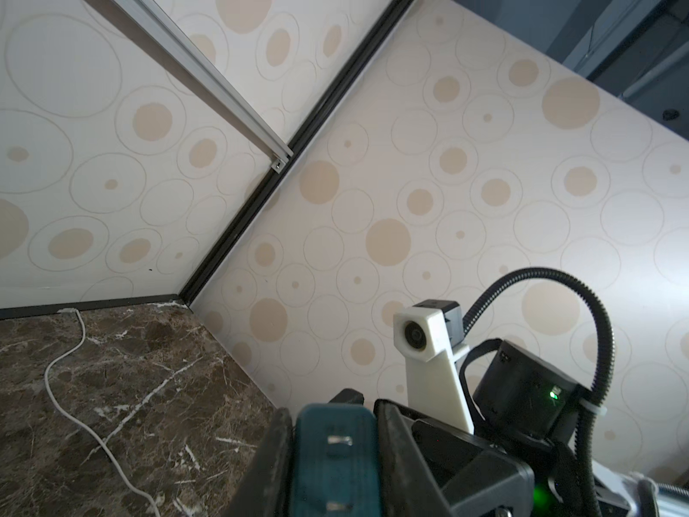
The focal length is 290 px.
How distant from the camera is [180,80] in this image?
16.34 inches

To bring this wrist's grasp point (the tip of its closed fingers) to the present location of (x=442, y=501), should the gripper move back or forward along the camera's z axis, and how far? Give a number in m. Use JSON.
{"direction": "back", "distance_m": 0.034}

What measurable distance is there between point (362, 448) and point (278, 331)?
2.209 feet

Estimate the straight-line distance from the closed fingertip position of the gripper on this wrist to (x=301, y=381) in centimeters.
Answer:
66.4

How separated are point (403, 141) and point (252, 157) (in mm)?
355

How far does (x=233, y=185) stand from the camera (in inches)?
25.66

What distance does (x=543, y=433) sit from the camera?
22.1cm

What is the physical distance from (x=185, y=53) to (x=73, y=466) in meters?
0.483

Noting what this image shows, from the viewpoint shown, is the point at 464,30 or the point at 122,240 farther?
the point at 464,30

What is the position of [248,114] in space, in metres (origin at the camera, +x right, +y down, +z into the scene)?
(-0.176, -0.247, 0.522)

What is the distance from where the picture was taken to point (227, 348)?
74.8 cm

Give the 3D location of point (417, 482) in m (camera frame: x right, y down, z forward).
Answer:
(0.016, 0.046, 0.063)

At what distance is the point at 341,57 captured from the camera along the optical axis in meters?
0.674

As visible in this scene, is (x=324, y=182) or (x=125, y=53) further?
(x=324, y=182)

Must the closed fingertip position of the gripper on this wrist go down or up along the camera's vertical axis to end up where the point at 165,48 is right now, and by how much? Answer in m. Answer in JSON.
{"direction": "up", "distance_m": 0.290}

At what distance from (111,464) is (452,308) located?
0.434 m

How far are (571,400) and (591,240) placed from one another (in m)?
0.522

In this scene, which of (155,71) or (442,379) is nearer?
(442,379)

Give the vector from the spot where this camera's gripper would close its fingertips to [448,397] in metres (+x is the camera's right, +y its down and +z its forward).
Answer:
(0.077, 0.039, 0.111)

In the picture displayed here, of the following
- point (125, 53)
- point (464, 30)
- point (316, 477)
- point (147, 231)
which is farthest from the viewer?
point (464, 30)

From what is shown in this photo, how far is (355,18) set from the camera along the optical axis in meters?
0.625

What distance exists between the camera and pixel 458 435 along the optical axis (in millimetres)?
185

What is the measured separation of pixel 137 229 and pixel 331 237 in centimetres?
40.2

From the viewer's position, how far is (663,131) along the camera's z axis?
588 millimetres

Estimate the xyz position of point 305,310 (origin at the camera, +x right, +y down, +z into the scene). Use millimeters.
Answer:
(-100, 122, 715)

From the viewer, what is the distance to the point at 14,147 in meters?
0.316

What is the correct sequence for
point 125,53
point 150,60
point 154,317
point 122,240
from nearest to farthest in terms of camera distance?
point 125,53
point 150,60
point 122,240
point 154,317
